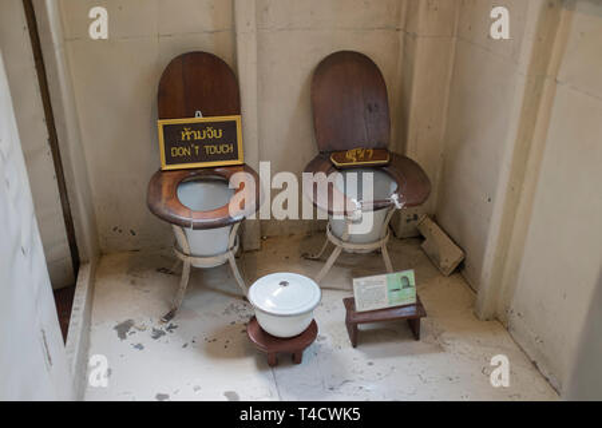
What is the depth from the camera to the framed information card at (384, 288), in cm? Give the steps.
Opposite edges: (353, 296), (416, 286)
Actual size parallel to the image plane ≈ 26.2 cm
Apparent size = √((416 − 353)² + (296 − 286)²) = 64 px
Focal length ≈ 560 px
Depth = focal length × actual size / apparent size = 560 × 26.2 / 64 = 229.2 cm
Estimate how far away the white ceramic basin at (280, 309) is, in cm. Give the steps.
Opposite edges: (247, 298), (321, 298)
Actual size parallel to the image plane ≈ 28.0 cm
Apparent size = 321 − 247 = 74 px
Depth = focal length × actual size / apparent size = 560 × 28.0 / 74 = 211.9 cm
